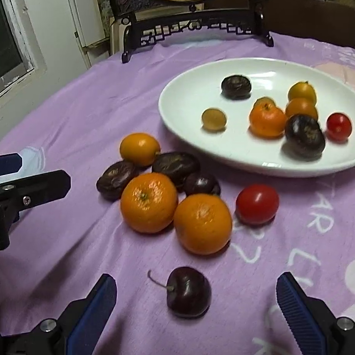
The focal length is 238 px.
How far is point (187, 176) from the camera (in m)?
0.192
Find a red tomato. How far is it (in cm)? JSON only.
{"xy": [257, 204], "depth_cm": 16.2}
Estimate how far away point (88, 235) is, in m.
0.182
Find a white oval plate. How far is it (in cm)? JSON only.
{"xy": [186, 108], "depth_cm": 26.6}
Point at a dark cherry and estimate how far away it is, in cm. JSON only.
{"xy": [189, 292], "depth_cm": 12.7}
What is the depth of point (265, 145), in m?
0.220
